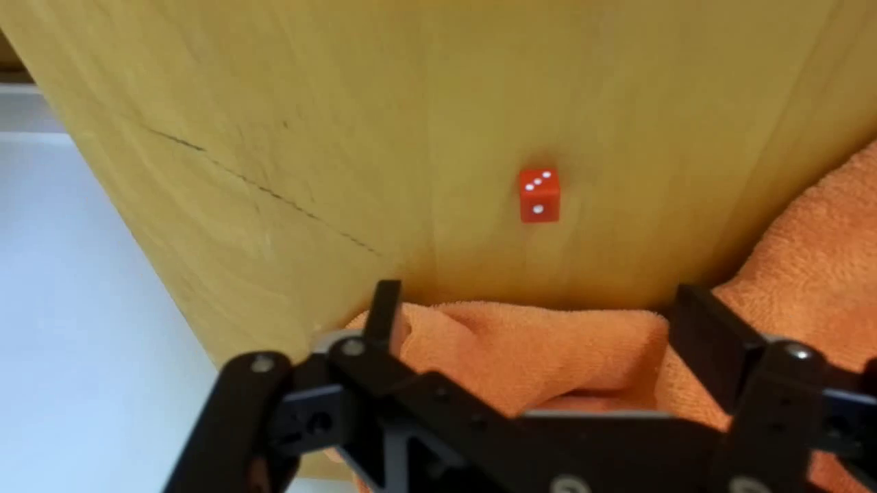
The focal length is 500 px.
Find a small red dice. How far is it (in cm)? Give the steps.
Pixel: (539, 196)
Opposite edges: (538, 168), (540, 223)
Apparent size = sqrt((540 - 538)^2 + (223 - 168)^2) = 55 px
Real size ≈ 2.3 cm
Depth = focal length * real size / apparent size = 500 * 2.3 / 55 = 20.9 cm
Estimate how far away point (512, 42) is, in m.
0.17
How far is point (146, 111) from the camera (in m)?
0.19
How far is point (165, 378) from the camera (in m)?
0.56
